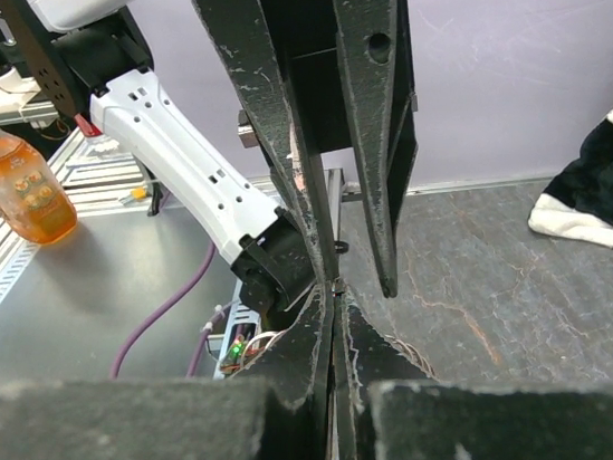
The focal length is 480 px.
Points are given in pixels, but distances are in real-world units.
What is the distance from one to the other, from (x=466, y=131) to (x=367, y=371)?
2.295 feet

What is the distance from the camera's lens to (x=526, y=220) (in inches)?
24.06

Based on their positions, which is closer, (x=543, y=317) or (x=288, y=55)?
(x=288, y=55)

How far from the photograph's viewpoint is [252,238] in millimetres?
441

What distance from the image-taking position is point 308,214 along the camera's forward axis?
158 mm

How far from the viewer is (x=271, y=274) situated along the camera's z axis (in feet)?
1.425

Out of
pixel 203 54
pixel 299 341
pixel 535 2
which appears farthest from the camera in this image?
pixel 203 54

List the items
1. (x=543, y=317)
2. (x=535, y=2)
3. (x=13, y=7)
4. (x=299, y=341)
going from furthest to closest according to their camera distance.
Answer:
(x=535, y=2) → (x=543, y=317) → (x=13, y=7) → (x=299, y=341)

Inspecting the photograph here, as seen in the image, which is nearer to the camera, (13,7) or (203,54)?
(13,7)

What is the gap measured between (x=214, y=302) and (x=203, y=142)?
8.84 inches

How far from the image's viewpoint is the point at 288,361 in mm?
86

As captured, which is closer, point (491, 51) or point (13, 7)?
point (13, 7)

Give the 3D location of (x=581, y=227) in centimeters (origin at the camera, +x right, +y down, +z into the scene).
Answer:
(33.5, -0.3, 56.5)

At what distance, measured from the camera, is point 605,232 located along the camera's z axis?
0.550m

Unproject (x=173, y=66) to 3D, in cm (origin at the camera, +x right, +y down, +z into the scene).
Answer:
(-18.5, -22.9, 69.4)

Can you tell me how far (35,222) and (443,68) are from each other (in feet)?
2.061

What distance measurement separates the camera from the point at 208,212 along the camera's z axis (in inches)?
17.62

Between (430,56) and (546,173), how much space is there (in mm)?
244

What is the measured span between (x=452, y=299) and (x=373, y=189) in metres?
0.420

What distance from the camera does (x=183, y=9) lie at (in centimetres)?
64.3

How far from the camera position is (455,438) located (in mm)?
30

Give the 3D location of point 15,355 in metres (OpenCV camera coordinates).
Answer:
(-0.352, 0.153, 0.603)

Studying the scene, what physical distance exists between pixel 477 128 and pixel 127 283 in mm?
547
